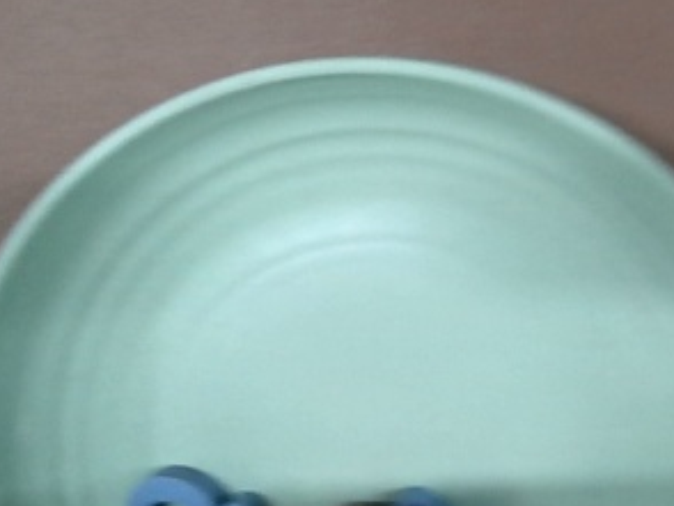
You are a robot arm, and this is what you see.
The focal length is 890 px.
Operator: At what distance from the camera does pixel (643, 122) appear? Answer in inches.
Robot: Roughly 8 inches.
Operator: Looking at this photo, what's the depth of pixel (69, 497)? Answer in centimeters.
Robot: About 23 centimeters from the camera.
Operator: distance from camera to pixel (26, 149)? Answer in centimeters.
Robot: Pixel (26, 149) sits about 23 centimeters away.
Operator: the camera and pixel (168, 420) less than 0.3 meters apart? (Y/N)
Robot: Y
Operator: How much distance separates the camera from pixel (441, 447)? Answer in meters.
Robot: 0.21 meters.
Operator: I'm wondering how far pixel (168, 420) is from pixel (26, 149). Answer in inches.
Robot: I get 3 inches.
